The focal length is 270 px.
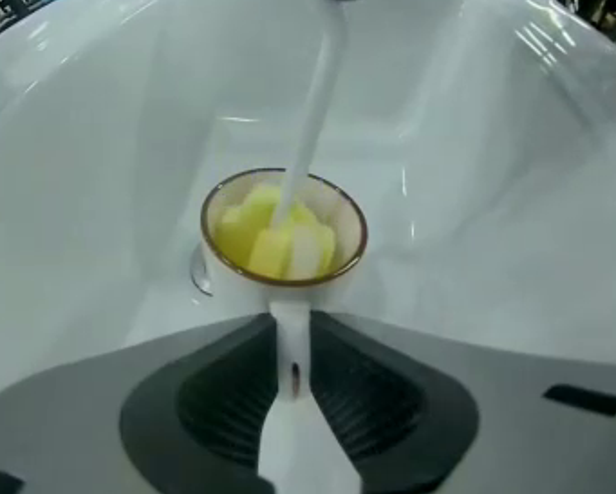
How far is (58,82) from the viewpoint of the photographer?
0.113 m

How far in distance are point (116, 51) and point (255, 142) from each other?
0.509ft

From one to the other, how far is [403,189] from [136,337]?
0.838 ft

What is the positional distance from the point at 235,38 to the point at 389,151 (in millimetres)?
187

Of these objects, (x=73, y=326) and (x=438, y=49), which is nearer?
(x=73, y=326)

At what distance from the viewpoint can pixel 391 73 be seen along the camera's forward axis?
8.30 inches

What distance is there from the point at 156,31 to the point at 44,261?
8.39 inches

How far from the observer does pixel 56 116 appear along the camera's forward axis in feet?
0.392

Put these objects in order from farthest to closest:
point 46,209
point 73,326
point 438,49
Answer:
point 438,49 → point 73,326 → point 46,209

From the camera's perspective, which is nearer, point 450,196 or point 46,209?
point 46,209

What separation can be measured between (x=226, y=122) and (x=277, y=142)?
0.213 feet

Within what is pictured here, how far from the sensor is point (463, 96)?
178mm

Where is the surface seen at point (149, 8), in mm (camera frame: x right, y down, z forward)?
(-142, -205, 158)

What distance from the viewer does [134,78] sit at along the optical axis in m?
0.169

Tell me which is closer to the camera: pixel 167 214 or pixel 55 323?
pixel 55 323

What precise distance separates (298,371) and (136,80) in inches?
9.42

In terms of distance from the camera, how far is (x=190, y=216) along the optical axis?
0.783 ft

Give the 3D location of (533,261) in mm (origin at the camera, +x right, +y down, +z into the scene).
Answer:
(125, 14, 132)

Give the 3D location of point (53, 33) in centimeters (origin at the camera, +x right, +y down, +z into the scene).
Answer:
(-21.9, -16.8, 12.8)

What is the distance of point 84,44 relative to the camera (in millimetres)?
122

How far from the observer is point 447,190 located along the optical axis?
20.2cm

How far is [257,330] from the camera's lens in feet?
0.346

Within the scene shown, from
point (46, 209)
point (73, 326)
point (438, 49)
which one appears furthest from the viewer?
point (438, 49)
